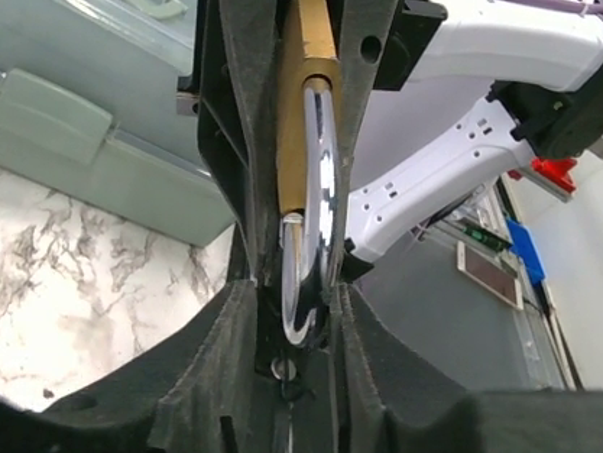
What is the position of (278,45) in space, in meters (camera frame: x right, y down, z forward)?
(-0.008, -0.060, 0.187)

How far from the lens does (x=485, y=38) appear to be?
0.371 metres

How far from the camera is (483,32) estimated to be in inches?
14.45

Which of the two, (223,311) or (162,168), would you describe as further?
(162,168)

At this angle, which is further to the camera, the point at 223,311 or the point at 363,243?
the point at 363,243

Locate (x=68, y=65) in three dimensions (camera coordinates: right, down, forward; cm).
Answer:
(-20.1, -13.9, 49.2)

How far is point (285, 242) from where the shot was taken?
0.168 m

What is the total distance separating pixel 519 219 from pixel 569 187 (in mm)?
1835

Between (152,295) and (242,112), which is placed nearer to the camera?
(242,112)

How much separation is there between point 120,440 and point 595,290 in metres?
2.943

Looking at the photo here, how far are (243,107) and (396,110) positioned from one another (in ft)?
2.232

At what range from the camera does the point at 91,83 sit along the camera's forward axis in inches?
19.82

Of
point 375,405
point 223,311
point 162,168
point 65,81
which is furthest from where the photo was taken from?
point 162,168

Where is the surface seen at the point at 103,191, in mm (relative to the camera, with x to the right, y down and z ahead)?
(-202, -35, 583)

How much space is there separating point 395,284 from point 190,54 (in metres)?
0.478

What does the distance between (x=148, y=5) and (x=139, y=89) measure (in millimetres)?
75

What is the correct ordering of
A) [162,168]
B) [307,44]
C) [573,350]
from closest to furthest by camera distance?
[307,44] → [162,168] → [573,350]

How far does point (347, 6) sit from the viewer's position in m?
0.188

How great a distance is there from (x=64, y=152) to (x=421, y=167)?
0.331 metres

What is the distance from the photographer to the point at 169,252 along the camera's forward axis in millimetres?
633

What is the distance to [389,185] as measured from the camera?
557 mm

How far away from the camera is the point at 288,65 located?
0.556ft

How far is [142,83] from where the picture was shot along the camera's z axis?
506 millimetres
